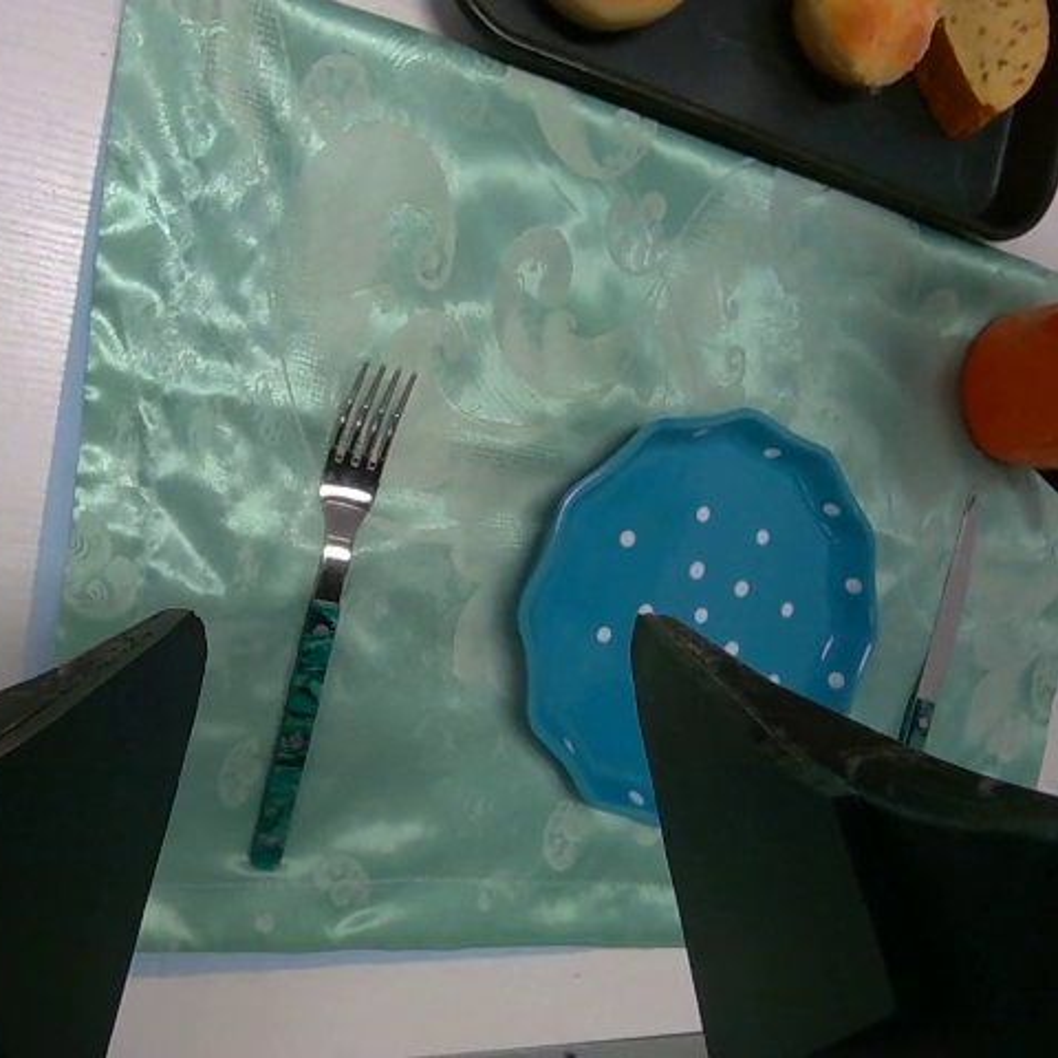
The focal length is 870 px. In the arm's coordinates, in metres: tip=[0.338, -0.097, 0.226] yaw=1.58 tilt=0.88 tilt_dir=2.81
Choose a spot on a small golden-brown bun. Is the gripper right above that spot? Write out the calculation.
Small golden-brown bun: pixel (865, 42)
Spot straight below the gripper: (239, 545)
Gap right in the image ≈ 0.271 m
Gap up in the image ≈ 0.222 m
Image right, in the arm's axes = (cos(yaw), sin(yaw)) = (cos(1.58), sin(1.58)) = (-0.009, 1.000)
Image up, in the arm's axes = (-sin(yaw), cos(yaw)) = (-1.000, -0.009)
Move = gap right × image right + gap up × image up = 0.271 × (-0.009, 1.000) + 0.222 × (-1.000, -0.009) = (-0.224, 0.269) m
Target = tip + move = (0.338, -0.097) + (-0.224, 0.269) = (0.114, 0.172) m
Distance to move = √((-0.224)² + 0.269²) = 0.350 m
Lined up (within 0.02 m)? 0.350 ≥ 0.02, so no
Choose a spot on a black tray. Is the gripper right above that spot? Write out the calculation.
Black tray: pixel (717, 71)
Spot straight below the gripper: (239, 545)
Gap right in the image ≈ 0.216 m
Gap up in the image ≈ 0.213 m
Image right, in the arm's axes = (cos(yaw), sin(yaw)) = (cos(1.58), sin(1.58)) = (-0.009, 1.000)
Image up, in the arm's axes = (-sin(yaw), cos(yaw)) = (-1.000, -0.009)
Move = gap right × image right + gap up × image up = 0.216 × (-0.009, 1.000) + 0.213 × (-1.000, -0.009) = (-0.215, 0.214) m
Target = tip + move = (0.338, -0.097) + (-0.215, 0.214) = (0.123, 0.117) m
Distance to move = √((-0.215)² + 0.214²) = 0.303 m
Lined up (within 0.02 m)? 0.303 ≥ 0.02, so no
